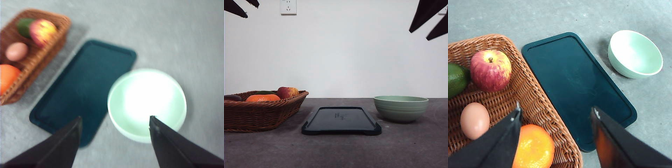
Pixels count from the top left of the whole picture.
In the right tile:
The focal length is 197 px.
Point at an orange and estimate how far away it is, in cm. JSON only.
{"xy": [533, 148], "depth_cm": 28.6}
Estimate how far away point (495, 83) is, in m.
0.343
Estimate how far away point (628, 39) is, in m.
0.566
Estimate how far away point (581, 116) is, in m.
0.406
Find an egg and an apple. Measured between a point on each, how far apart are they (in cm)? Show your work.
Egg: at (475, 120), depth ~ 30.6 cm
Apple: at (491, 70), depth ~ 33.2 cm
Offset in the image plane ~ 7.9 cm
Depth offset = 33.2 - 30.6 = 2.6 cm
Straight-line distance = sqrt(offset in the image plane**2 + depth offset**2) = sqrt(7.9**2 + 2.6**2) = 8.3 cm
